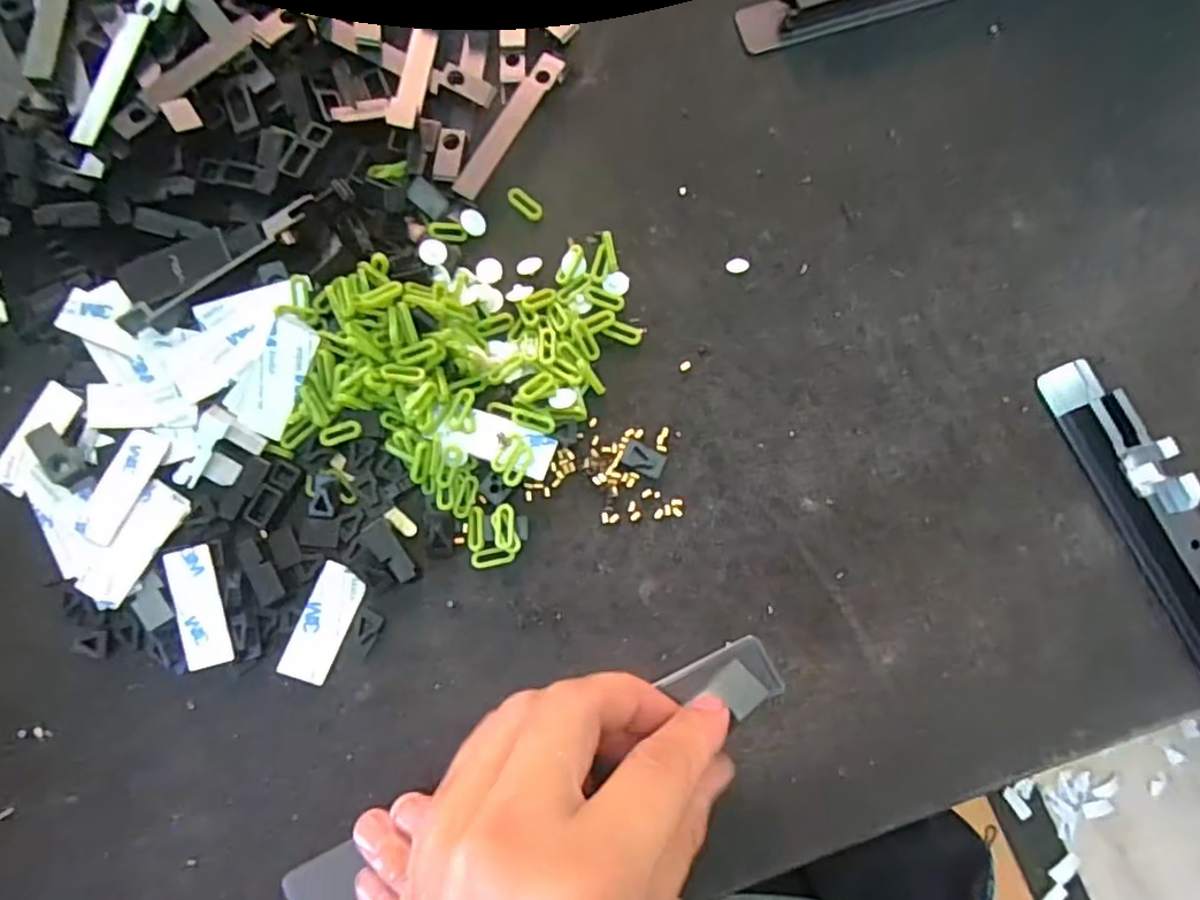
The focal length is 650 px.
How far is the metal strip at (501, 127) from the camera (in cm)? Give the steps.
Edges: (557, 56), (459, 196)
True size ≈ 8.1 cm
Size in the image = sqrt((557 - 459)^2 + (196 - 56)^2) = 171 px
Depth = focal length * true size / size in the image = 650 * 8.1 / 171 = 30.8 cm
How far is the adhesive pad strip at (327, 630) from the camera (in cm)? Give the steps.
Edges: (349, 569), (298, 680)
True size ≈ 5.3 cm
Size in the image = sqrt((349 - 298)^2 + (680 - 569)^2) = 122 px
Depth = focal length * true size / size in the image = 650 * 5.3 / 122 = 28.2 cm
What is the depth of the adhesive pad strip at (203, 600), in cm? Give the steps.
Edges: (185, 548), (213, 667)
True size ≈ 5.3 cm
Size in the image = sqrt((213 - 185)^2 + (667 - 548)^2) = 122 px
Depth = focal length * true size / size in the image = 650 * 5.3 / 122 = 28.2 cm
